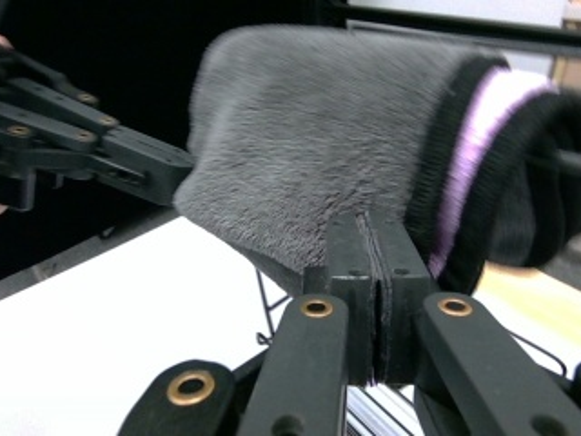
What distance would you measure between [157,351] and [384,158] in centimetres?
34.1

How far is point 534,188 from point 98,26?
130.4 centimetres

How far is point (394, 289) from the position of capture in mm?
76

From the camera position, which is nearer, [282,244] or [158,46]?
[282,244]

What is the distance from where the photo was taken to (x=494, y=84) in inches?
4.53

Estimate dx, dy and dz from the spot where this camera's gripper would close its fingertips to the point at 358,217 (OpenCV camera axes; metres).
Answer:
(0.001, -0.007, 0.004)

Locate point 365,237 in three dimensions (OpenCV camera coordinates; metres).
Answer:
(0.019, 0.005, 0.096)

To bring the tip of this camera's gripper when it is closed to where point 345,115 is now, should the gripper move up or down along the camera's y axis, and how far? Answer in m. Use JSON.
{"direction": "up", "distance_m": 0.041}

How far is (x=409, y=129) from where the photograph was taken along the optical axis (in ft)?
0.40

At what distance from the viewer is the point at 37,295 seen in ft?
1.55

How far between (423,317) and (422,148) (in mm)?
69

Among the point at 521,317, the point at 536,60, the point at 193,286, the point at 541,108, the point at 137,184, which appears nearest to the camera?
the point at 541,108

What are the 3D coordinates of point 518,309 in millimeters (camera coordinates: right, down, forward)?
(233, 94, 383)

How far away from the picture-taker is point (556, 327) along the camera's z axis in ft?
1.19

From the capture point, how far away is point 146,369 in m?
0.38

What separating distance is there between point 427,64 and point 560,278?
4.418 feet

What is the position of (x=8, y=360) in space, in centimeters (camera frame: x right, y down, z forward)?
(-27.0, 13.8, 40.4)

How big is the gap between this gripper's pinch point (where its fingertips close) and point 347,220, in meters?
0.006

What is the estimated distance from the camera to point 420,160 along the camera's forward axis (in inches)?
4.77

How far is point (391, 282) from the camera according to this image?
7.6 centimetres

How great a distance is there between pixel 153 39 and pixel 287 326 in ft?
4.51

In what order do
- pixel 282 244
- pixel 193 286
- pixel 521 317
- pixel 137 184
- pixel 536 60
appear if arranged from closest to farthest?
pixel 282 244
pixel 137 184
pixel 521 317
pixel 193 286
pixel 536 60

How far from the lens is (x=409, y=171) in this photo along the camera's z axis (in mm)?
121

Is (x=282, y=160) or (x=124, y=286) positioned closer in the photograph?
(x=282, y=160)

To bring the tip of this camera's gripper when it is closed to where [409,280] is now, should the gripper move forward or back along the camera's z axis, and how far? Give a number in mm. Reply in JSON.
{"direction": "back", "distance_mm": 36}

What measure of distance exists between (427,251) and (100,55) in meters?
1.32

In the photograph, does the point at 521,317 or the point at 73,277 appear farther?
the point at 73,277
